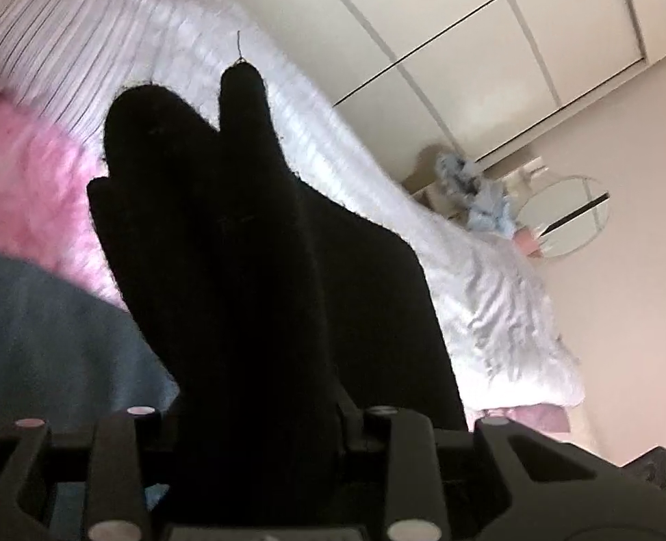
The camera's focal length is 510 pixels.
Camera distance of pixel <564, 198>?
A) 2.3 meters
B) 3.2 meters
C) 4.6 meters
A
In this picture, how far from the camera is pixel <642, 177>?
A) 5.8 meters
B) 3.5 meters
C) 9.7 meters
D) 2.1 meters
D
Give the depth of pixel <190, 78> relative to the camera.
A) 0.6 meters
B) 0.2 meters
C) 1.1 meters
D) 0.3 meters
A
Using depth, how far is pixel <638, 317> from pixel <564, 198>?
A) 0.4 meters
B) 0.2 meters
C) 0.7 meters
C
